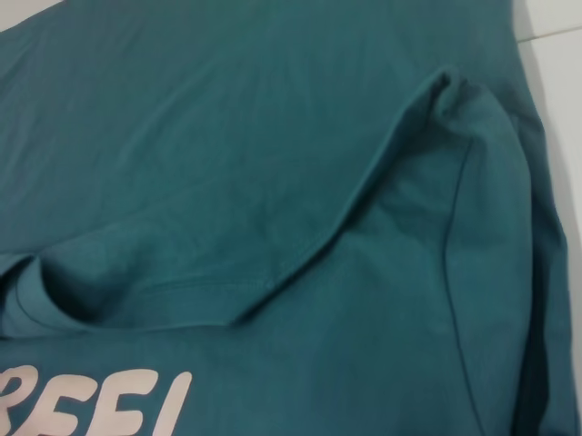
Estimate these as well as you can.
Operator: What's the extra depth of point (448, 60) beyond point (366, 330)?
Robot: Roughly 0.059 metres.
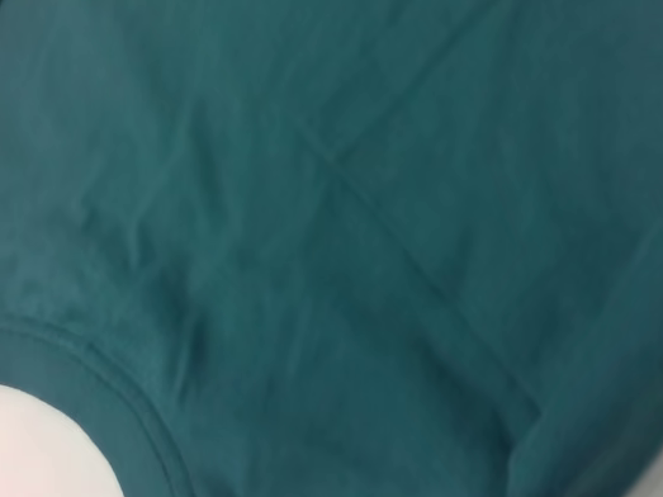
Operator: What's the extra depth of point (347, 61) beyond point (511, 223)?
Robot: Roughly 0.039 metres.
